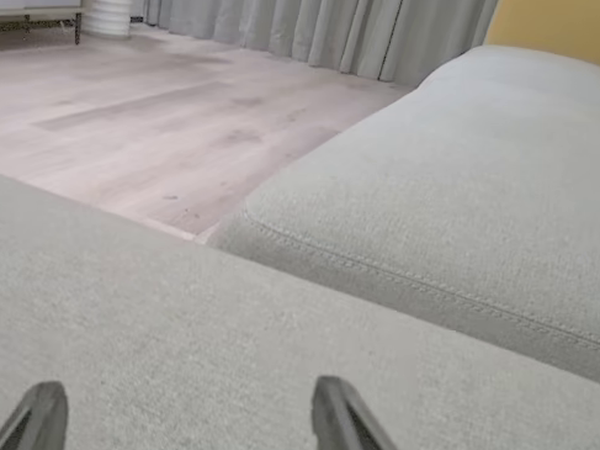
### Kindly provide the distance between pixel (325, 364) and pixel (561, 165). I need it in mm. Just the number.
581

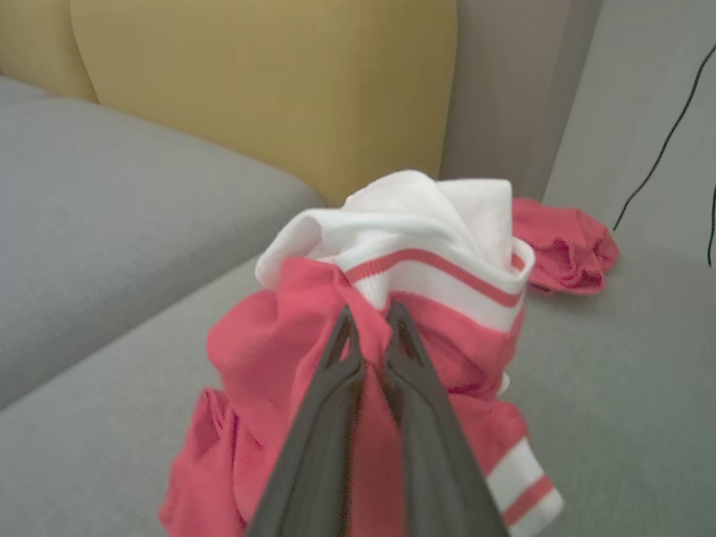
### Kindly provide the distance between pixel (685, 119) and pixel (547, 341). I need it in mm. Just the number.
739

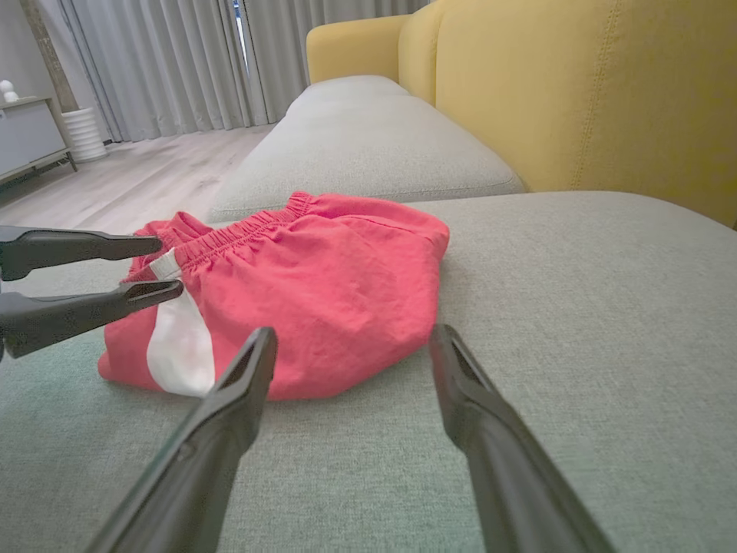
### Kindly provide the distance between pixel (47, 200) and the garment near (316, 293). I need it in mm. Just the number.
2584

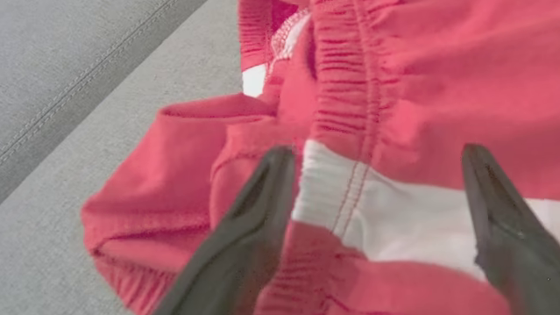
### Kindly provide the distance between the garment near (516, 53) and pixel (384, 60). I need it in mm. Just the number.
40

